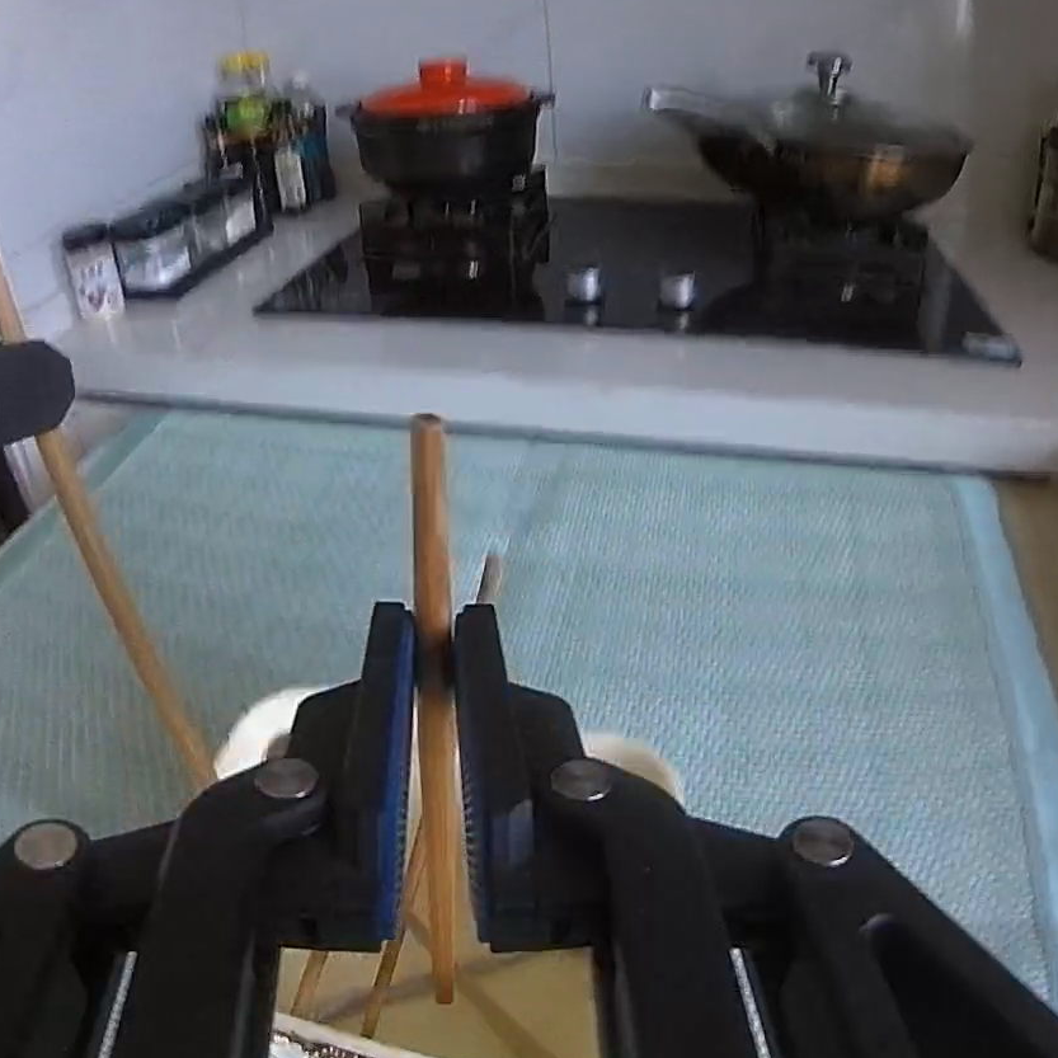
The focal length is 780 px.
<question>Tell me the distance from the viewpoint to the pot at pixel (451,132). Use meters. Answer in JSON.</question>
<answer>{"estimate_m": 0.784}</answer>
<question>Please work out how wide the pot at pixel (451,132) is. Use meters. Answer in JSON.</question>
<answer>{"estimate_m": 0.210}</answer>
